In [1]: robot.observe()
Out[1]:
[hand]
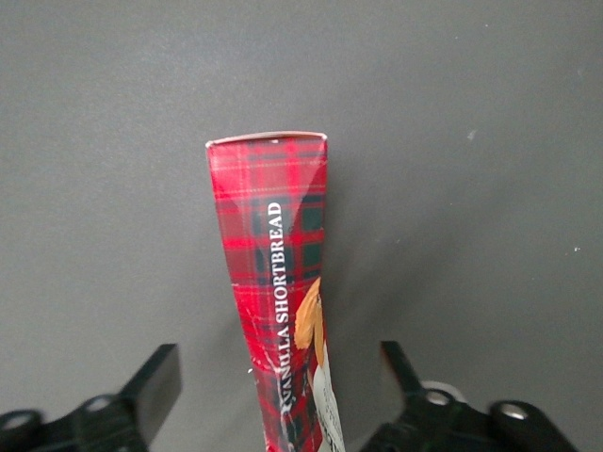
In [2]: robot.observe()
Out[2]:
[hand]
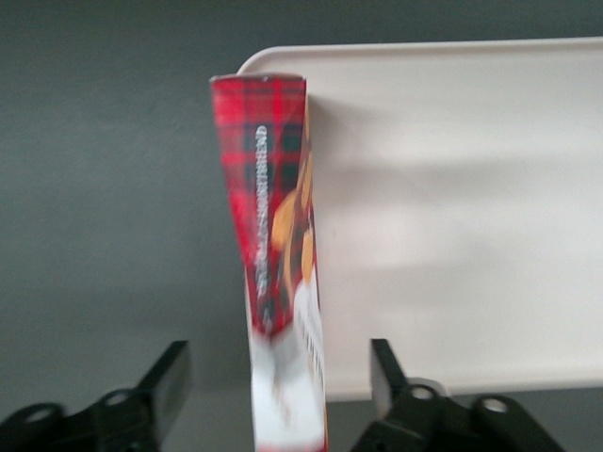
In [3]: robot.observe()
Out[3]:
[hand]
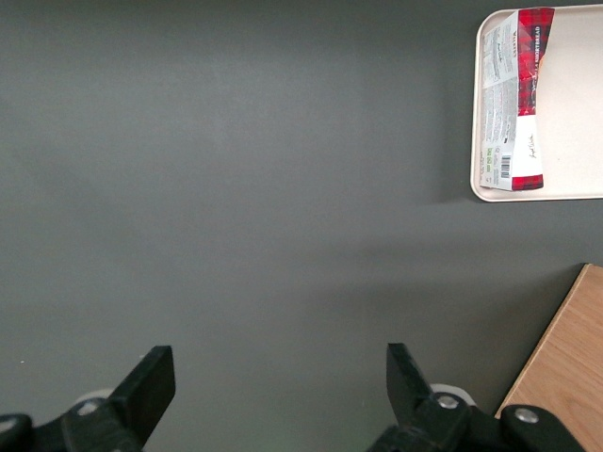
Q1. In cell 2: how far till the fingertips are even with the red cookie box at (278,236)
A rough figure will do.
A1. 0.01m

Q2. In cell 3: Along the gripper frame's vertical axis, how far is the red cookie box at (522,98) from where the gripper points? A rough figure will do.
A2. 0.16m up

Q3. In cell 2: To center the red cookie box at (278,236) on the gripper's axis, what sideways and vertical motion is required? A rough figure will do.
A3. 0.00m right and 0.05m up

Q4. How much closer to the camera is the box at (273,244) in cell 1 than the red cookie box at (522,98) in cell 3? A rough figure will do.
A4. 0.31m

